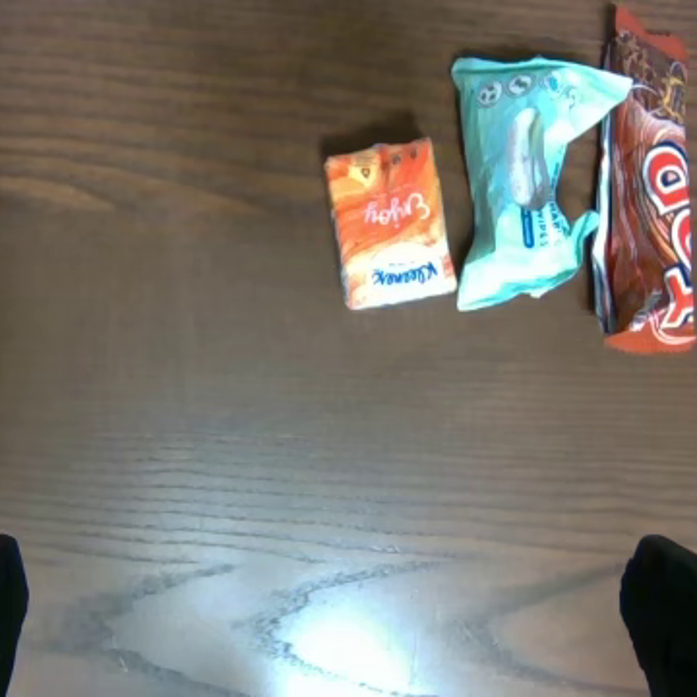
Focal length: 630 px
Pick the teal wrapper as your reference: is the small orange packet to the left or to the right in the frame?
left
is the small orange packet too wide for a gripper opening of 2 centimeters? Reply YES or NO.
YES
